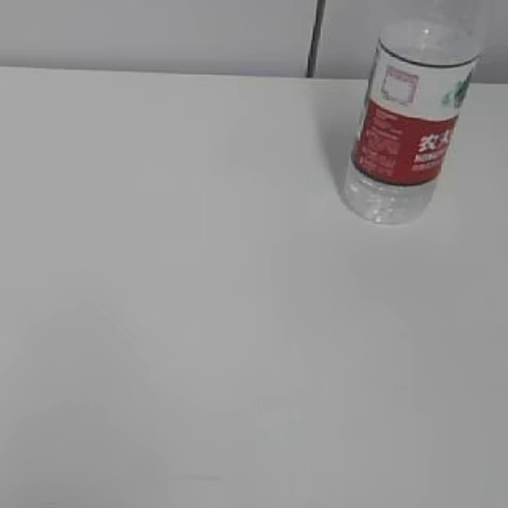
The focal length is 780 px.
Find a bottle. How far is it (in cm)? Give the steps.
Pixel: (427, 51)
Edges: (368, 90), (457, 112)
Size in pixels = sqrt((457 - 368)^2 + (112 - 90)^2) = 92 px
True size ≈ 5.5 cm
Distance = focal length * true size / size in pixels = 780 * 5.5 / 92 = 46.6 cm
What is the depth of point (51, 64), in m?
0.699
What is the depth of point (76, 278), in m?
0.486
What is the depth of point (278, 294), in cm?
48.0
